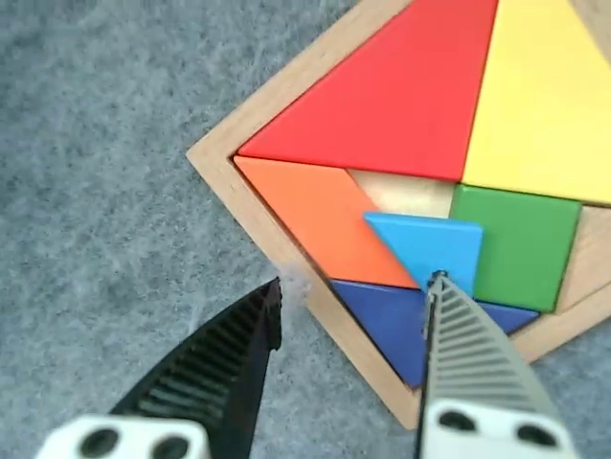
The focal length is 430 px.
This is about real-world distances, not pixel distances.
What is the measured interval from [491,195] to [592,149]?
1.17 inches

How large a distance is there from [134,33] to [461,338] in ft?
0.436

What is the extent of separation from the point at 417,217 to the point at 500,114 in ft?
0.122

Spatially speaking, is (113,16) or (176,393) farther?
(113,16)

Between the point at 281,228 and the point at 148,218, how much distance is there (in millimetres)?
50

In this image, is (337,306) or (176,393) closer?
(176,393)

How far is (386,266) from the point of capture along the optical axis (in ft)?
0.453

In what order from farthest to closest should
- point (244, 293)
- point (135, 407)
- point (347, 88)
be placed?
point (244, 293) → point (347, 88) → point (135, 407)

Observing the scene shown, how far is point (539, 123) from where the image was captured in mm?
124

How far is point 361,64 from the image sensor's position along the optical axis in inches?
4.96

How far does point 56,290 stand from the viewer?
0.537 ft

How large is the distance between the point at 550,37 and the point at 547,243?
0.191 feet

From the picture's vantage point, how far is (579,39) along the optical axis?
119mm

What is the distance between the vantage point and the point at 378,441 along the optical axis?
16.2cm

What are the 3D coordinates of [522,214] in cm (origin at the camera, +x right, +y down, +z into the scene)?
(6.4, -0.5, 12.9)

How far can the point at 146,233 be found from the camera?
15.5 centimetres

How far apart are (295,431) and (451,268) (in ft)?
0.288

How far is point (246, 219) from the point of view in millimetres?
140

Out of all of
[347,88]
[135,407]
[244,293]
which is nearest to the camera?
[135,407]

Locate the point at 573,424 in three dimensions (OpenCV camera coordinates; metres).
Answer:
(0.095, 0.069, 0.153)

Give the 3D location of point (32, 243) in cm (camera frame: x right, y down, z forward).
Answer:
(-10.1, 0.5, 16.0)

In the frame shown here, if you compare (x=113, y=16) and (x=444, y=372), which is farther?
(x=113, y=16)

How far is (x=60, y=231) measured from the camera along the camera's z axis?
0.519 feet
